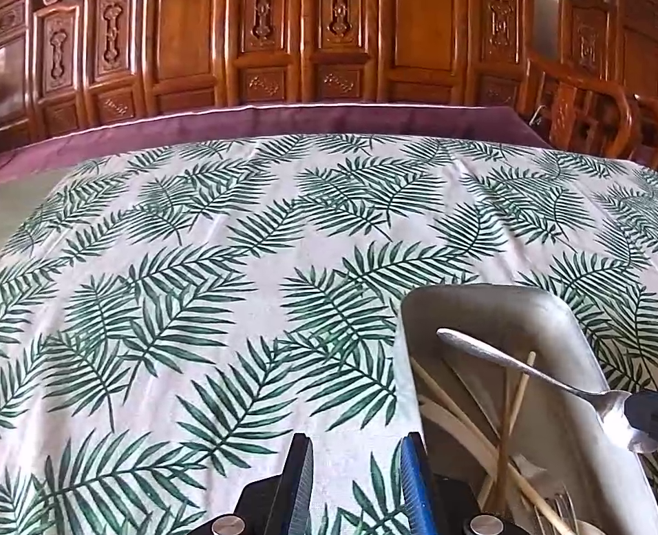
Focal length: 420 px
How far does the camera sit from the spot at pixel (56,57)? Use a full sentence.
The spot at pixel (56,57) is at a depth of 109.7 cm.

Camera-to-spot at pixel (648,58) range? Use a full sentence.
The distance between the lens and the spot at pixel (648,58) is 106.7 cm.

How much distance separates the camera from the spot at pixel (591,45)? Use a full sentence.
Seen from the camera, the spot at pixel (591,45) lies at a depth of 108.8 cm.

Find the real distance, not the image one, between the spot at pixel (179,439) and the spot at pixel (477,166). Use a full sentence.
distance from the spot at pixel (179,439) to the spot at pixel (477,166) is roughly 51.2 cm

Can you tell how far the spot at pixel (179,439) is from the camera? Use a full sentence.
Measured from the camera, the spot at pixel (179,439) is 24.0 cm away.

Guess how far the spot at pixel (587,264) is from the lens. Use a full sentence.
The spot at pixel (587,264) lies at roughly 39.1 cm from the camera.

Tell me: the spot at pixel (477,166) or the spot at pixel (256,511), which is nearer the camera? Use a full sentence.
Weighing the spot at pixel (477,166) against the spot at pixel (256,511) for camera distance, the nearer is the spot at pixel (256,511).

